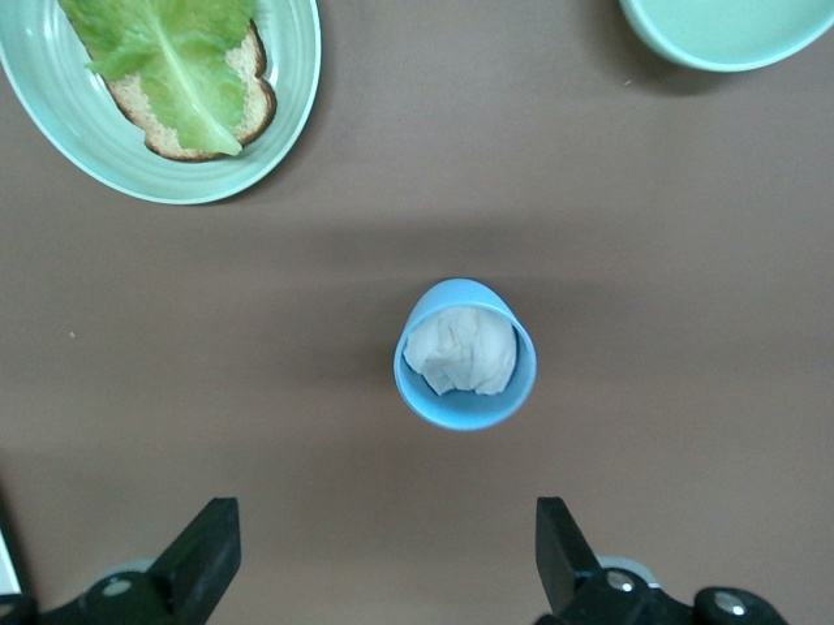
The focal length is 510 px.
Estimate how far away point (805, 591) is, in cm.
45.4
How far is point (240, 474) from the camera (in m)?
0.434
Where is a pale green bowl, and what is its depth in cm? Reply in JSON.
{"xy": [717, 35], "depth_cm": 30.4}
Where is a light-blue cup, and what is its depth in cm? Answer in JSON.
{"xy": [456, 409], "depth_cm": 31.4}
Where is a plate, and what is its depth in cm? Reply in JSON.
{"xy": [68, 100], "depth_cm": 33.4}
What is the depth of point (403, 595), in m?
0.470
